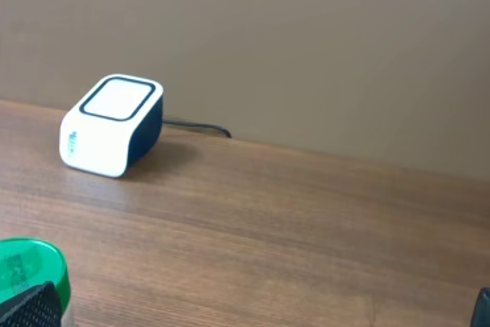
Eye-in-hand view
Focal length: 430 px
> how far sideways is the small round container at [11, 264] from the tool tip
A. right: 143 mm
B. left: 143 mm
B. left: 143 mm
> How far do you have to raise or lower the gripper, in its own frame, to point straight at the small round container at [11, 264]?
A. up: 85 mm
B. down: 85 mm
B. down: 85 mm
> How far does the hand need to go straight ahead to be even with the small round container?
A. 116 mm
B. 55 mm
A. 116 mm
